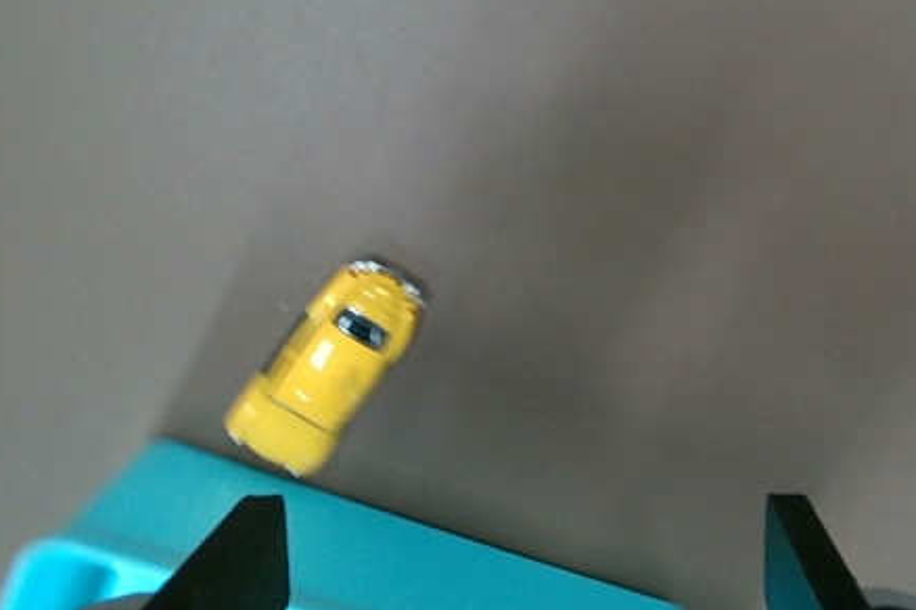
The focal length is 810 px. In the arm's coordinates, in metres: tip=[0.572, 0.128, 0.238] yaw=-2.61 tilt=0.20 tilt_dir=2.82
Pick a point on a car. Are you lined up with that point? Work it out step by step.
Car: at (327, 366)
Going straight down, the gripper lands at: (491, 218)
Gap right in the image ~ -0.077 m
Gap up in the image ~ -0.057 m
Image right, in the arm's axes = (cos(yaw), sin(yaw)) = (cos(-2.61), sin(-2.61)) = (-0.862, -0.507)
Image up, in the arm's axes = (-sin(yaw), cos(yaw)) = (0.507, -0.862)
Move = gap right * image right + gap up * image up = -0.077 * (-0.862, -0.507) + (-0.057) * (0.507, -0.862) = (0.037, 0.088) m
Target = tip + move = (0.572, 0.128) + (0.037, 0.088) = (0.609, 0.216) m
Distance to move = sqrt(0.037**2 + 0.088**2) = 0.095 m
Lined up (within 0.02 m)? 0.095 >= 0.02, so no
